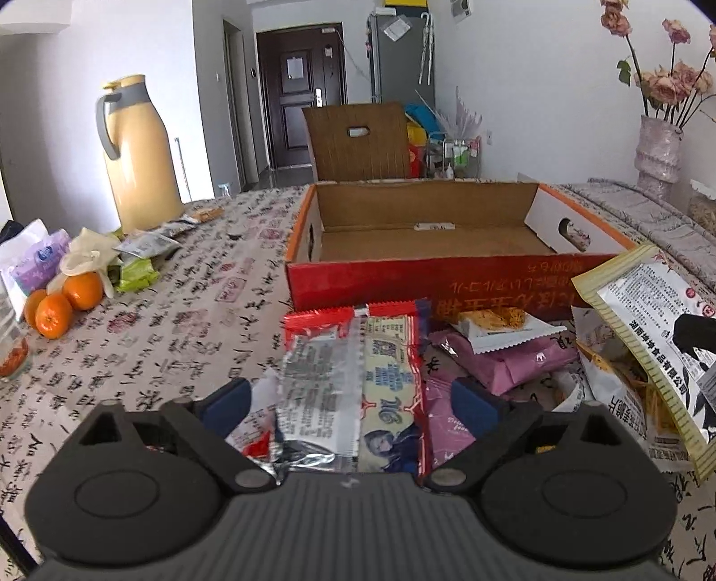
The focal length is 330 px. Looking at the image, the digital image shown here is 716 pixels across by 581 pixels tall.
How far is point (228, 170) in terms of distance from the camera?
115.11 inches

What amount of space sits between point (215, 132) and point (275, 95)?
6.489ft

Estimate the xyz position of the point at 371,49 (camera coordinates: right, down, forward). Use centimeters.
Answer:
(16.9, -224.8, 239.9)

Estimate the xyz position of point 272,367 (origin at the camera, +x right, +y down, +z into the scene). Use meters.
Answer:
(-0.060, 0.051, 0.243)

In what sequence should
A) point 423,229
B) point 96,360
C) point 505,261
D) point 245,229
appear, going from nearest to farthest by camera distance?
point 505,261 → point 96,360 → point 423,229 → point 245,229

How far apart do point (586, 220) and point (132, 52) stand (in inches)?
125.50

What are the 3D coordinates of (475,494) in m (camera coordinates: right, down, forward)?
(0.025, 0.040, 0.057)

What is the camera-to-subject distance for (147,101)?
0.460 meters

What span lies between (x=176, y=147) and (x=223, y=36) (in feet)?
4.585

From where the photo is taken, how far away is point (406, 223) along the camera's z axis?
1.456ft

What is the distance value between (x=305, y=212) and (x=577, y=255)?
25.2 centimetres

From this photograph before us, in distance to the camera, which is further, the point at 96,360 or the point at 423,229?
the point at 423,229

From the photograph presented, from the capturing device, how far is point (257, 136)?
380.3cm

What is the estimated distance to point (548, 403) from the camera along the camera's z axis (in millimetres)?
192

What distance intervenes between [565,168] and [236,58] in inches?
147.95

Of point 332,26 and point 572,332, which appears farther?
point 332,26

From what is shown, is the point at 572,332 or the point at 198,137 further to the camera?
the point at 198,137

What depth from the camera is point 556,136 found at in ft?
3.534

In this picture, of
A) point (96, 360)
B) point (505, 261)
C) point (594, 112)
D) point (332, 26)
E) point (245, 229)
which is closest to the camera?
point (505, 261)

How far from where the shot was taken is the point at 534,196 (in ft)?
1.369

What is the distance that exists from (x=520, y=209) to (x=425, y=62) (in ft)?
9.326

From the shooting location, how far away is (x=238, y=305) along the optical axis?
0.313 metres

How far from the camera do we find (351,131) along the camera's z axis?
110.2cm
